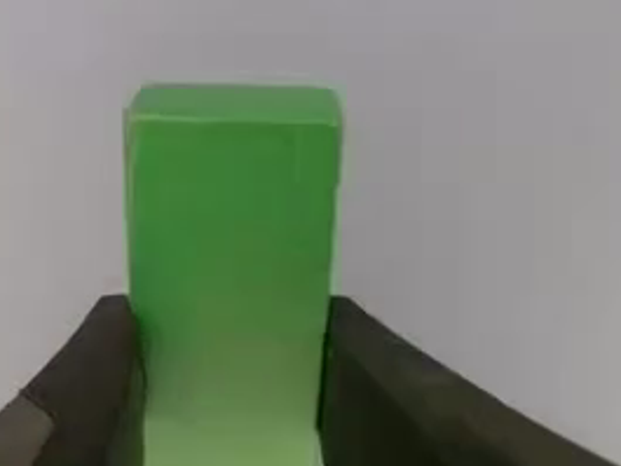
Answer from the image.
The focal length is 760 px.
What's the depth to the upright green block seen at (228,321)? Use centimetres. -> 8.8 centimeters
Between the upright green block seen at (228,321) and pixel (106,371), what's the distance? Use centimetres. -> 1.7 centimeters
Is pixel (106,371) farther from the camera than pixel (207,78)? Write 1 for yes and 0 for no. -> 0
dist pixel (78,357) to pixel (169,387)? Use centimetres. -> 1.5 centimeters
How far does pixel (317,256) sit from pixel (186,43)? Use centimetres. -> 9.7 centimeters
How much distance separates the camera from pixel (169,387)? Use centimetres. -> 9.1 centimeters
